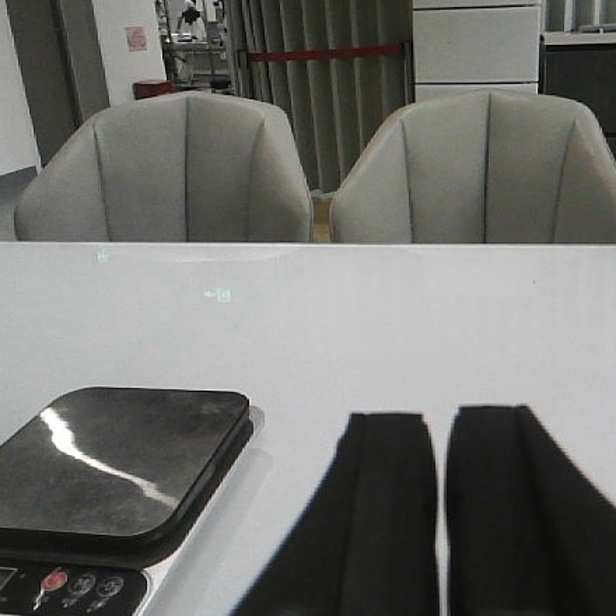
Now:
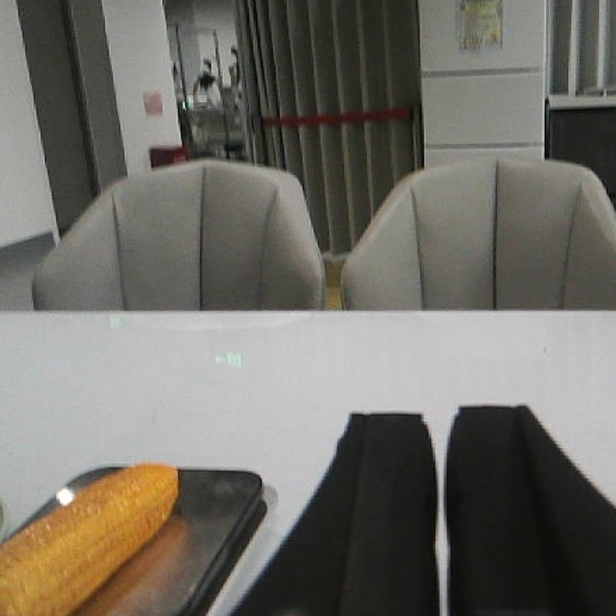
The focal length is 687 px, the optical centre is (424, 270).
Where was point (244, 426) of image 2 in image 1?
[231, 353]
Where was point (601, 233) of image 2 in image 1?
[593, 168]
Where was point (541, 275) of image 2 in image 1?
[532, 211]
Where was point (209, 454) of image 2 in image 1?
[196, 379]
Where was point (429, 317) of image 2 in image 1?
[418, 250]
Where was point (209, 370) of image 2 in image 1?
[196, 299]
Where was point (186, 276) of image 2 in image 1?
[172, 210]
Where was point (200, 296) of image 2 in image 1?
[187, 227]
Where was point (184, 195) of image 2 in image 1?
[168, 127]
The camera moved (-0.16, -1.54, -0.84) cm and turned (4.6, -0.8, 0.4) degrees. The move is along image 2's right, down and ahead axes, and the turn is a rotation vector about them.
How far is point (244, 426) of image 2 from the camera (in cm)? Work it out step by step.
Same point in image 1: (231, 353)
Lens distortion: small
Without the rotation = (231, 353) rotated by (-4.6, 0.8, -0.4) degrees = (240, 411)
Parallax in y = 411 − 426 = -15 px
Pixels from centre = 411 − 270 = 141 px
Depth = (focal length × move down − pixels from centre × move ahead) ÷ parallax = (687 × (-1.54) − 141 × (-0.84)) ÷ (-15) = (-1057.98 − (-118.44)) ÷ (-15) = -939.54 ÷ (-15) = 62.6 cm
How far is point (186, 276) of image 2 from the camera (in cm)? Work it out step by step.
Same point in image 1: (172, 210)
Lens distortion: small
Without the rotation = (172, 210) rotated by (-4.6, 0.8, -0.4) degrees = (184, 267)
Parallax in y = 267 − 276 = -9 px, too small to triangulate
Estimated depth ≈ 125.3 cm
